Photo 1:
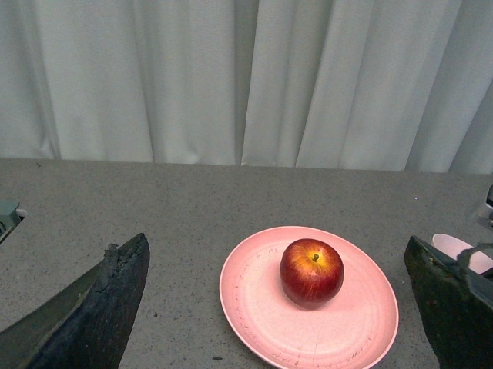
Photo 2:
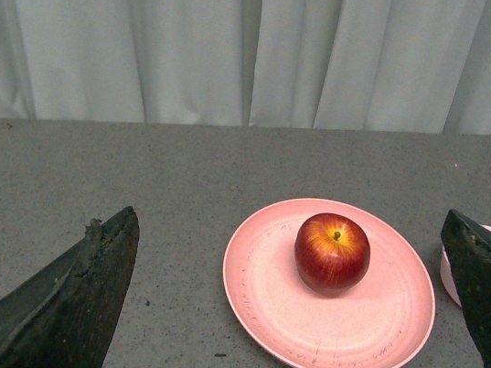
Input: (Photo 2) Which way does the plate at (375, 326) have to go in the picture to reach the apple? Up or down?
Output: up
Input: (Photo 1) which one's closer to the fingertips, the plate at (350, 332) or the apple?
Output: apple
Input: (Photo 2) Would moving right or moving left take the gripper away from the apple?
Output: left
